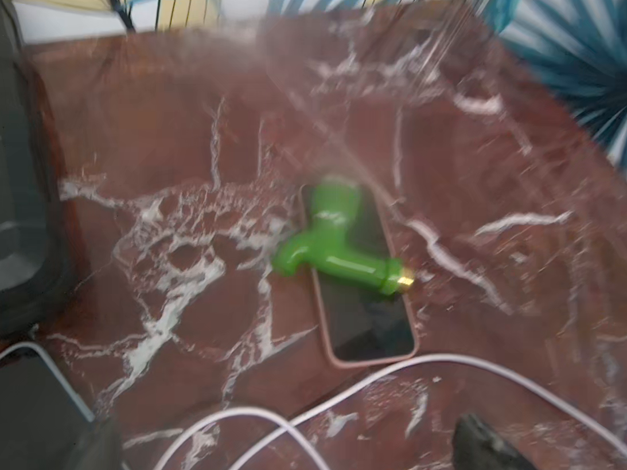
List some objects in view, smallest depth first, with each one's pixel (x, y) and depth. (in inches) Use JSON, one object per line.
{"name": "smartphone", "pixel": [360, 326], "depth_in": 11.6}
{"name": "green valve", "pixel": [335, 205], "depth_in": 11.9}

